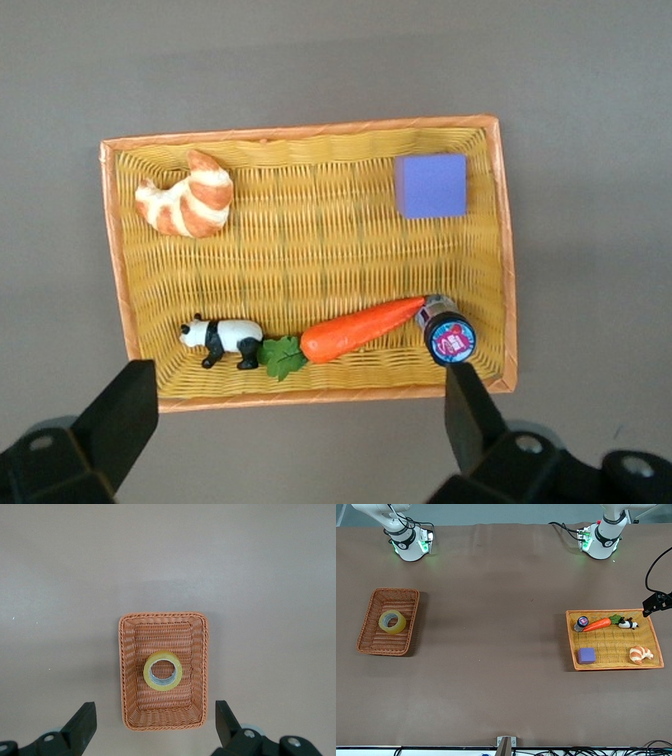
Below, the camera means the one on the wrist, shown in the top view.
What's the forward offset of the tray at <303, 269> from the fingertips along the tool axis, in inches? That'd be 15.2 in.
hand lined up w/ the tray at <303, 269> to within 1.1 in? Nope.
